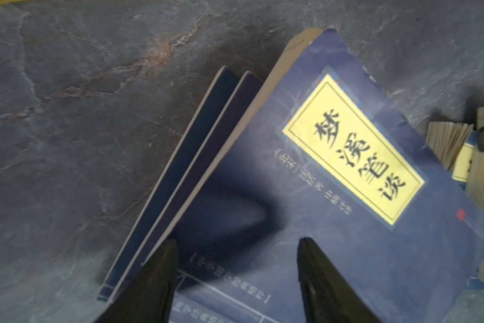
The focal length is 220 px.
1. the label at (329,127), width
3.1 cm
